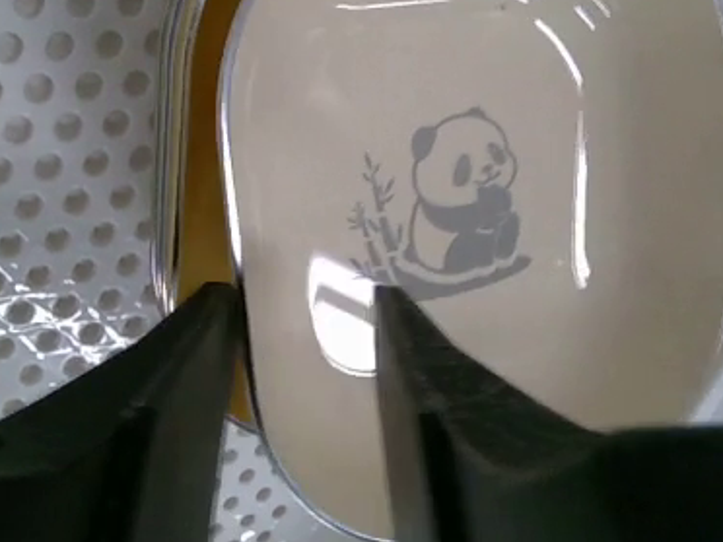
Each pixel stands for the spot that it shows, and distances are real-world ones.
**Give an estimate of the distance between point (x=4, y=129) and point (x=315, y=140).**
7.9 centimetres

**Give an estimate of the distance between point (x=702, y=142) and point (x=339, y=482).**
12.7 centimetres

**Give an estimate of the distance between point (x=103, y=154) and point (x=669, y=138).**
15.1 centimetres

**Along the viewing direction, how far away is point (x=103, y=154)?**
19.7 centimetres

**depth from camera for point (x=333, y=506)**
17.2 centimetres

**Point (x=339, y=482) closer than 10 centimetres to the lens? Write 1 for yes and 0 for no.**
0

**Which object lies further away from the lens, point (x=315, y=140) or point (x=669, y=138)?**
point (x=669, y=138)

**distance from camera to point (x=702, y=142)?**
20.0 centimetres

